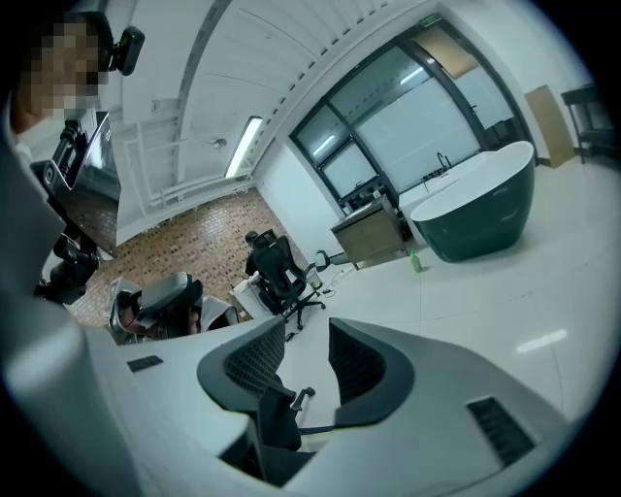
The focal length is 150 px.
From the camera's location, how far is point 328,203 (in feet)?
8.015

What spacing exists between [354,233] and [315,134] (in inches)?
76.07

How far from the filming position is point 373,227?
1635mm

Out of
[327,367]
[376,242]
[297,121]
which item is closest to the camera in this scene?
[327,367]

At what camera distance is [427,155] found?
1553 millimetres

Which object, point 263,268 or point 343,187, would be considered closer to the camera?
point 263,268

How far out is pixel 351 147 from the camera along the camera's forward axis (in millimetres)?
2044

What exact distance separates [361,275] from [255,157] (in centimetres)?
285.1

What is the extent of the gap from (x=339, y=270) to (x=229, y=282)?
184.4 centimetres

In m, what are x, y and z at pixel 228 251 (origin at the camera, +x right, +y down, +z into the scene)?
(-1.368, 0.075, 2.378)

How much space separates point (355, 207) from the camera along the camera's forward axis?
2552mm

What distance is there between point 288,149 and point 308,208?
110.1 cm

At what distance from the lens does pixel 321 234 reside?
9.386 feet

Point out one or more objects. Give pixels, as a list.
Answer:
- grey shell (465, 388)

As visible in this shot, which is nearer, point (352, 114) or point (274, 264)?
point (274, 264)

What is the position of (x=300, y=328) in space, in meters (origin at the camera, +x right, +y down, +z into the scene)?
(-0.087, 0.965, 1.628)

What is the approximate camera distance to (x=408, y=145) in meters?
1.627

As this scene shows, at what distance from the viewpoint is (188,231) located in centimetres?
200.8
